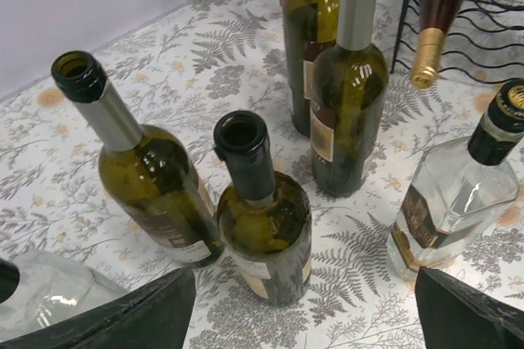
If the wine bottle seen at (349, 67) were shoved to the left across the picture, would it head toward the middle or the edge?
=> the middle
If someone at the camera is told to take the leftmost of the two, which do they pick, the wine bottle seen at (349, 67) or the dark bottle seen at (429, 58)?
=> the wine bottle
